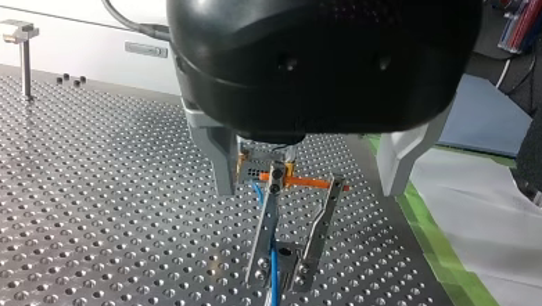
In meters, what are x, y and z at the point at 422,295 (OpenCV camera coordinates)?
(0.140, 0.133, 0.387)

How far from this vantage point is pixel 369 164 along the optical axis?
676 mm

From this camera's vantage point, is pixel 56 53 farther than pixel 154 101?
Yes

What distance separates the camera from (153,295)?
1.064 ft

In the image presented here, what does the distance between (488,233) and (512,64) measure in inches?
33.98

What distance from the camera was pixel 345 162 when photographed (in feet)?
2.17

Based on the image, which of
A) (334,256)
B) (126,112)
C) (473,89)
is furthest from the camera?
(473,89)

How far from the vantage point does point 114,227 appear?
1.294 ft

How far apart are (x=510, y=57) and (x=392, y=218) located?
37.35 inches

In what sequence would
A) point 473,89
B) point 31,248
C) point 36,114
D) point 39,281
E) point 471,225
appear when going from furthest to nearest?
point 473,89
point 36,114
point 471,225
point 31,248
point 39,281

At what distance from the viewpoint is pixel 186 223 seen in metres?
0.43

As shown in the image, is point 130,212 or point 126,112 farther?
point 126,112

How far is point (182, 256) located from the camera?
0.37 meters

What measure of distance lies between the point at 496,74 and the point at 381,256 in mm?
1052

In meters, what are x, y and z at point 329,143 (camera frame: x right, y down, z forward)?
(0.102, -0.017, 0.734)

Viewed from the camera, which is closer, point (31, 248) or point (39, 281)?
point (39, 281)

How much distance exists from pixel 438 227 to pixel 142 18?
1.02 m

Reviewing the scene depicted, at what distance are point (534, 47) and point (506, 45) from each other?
0.07 m

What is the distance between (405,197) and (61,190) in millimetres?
429

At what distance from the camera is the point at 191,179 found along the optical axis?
51.2 centimetres

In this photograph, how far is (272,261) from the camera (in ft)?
0.63

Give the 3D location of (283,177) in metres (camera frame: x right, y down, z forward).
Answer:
(0.005, 0.011, 0.179)

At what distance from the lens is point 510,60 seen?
3.990 feet
